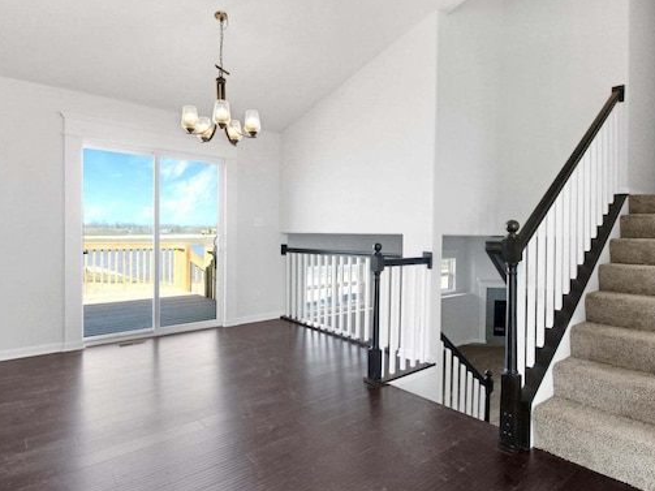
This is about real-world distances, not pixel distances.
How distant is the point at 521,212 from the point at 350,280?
6.42 ft

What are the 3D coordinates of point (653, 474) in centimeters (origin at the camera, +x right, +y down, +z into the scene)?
(154, 108, 208)

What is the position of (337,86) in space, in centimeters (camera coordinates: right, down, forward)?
(12, -179, 494)

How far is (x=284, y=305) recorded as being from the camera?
5.86 meters

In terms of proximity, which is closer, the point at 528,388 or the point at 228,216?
the point at 528,388

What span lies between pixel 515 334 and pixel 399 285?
160cm

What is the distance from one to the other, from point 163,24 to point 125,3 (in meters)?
0.32

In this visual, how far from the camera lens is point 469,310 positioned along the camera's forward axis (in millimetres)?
7699

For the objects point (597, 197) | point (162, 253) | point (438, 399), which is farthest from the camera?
point (162, 253)

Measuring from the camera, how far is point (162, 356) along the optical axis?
4.11 metres

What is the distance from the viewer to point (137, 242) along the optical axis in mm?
4840

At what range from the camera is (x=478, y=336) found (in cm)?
779

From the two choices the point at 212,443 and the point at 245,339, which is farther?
the point at 245,339

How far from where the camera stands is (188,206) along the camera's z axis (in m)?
5.16

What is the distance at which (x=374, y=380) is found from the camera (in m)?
3.45

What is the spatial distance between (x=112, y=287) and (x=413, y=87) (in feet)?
12.7

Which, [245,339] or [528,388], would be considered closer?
[528,388]

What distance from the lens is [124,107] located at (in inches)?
179

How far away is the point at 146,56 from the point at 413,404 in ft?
12.2

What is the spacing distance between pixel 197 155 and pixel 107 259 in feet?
5.08

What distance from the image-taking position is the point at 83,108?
4.29 metres

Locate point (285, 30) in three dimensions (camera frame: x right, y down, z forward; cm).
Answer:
(-38, -193, 394)

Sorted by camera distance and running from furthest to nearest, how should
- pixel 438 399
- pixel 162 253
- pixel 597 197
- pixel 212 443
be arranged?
pixel 162 253, pixel 438 399, pixel 597 197, pixel 212 443
